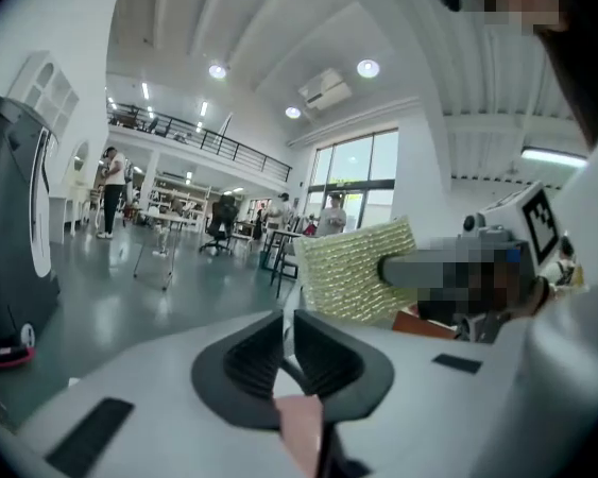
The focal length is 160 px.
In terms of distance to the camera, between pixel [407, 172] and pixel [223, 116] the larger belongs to pixel [223, 116].
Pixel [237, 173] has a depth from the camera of 5.40 metres.
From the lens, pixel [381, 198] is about 4.25 metres away.
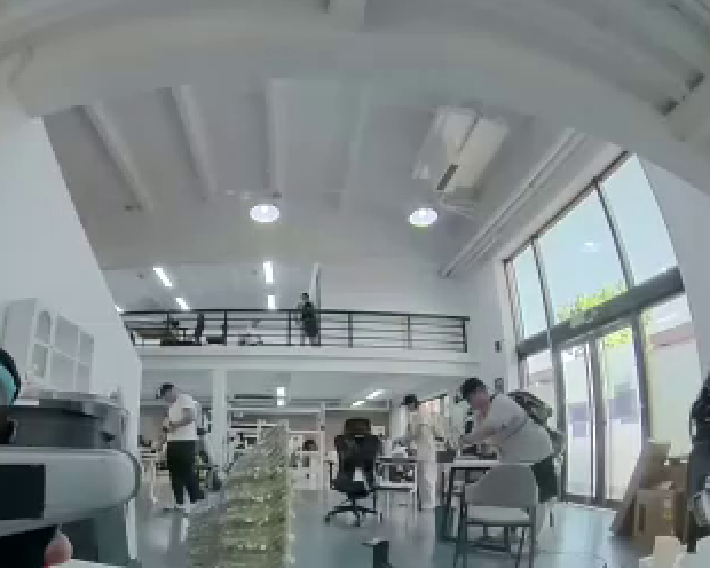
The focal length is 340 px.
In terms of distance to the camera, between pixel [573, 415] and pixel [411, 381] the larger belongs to pixel [411, 381].
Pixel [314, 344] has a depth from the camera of 7.03 metres.
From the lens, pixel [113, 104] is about 4.75 metres away.
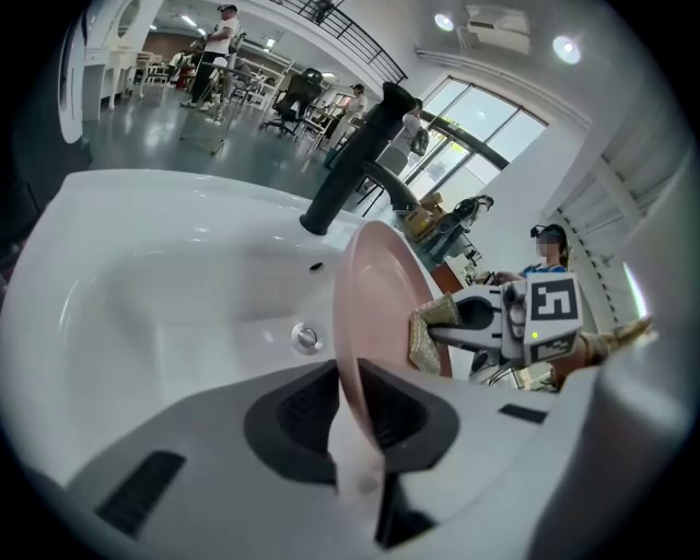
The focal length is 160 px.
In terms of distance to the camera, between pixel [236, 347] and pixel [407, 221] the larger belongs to pixel [407, 221].
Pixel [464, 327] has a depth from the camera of 0.18 metres.
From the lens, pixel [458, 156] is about 3.19 metres away.
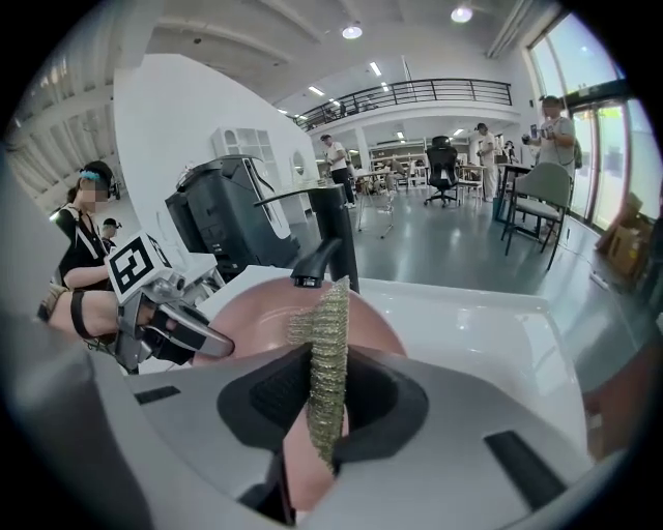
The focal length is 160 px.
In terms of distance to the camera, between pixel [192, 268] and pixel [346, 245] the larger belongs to pixel [192, 268].
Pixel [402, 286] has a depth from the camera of 0.25 metres.
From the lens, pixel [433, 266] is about 1.08 metres away.
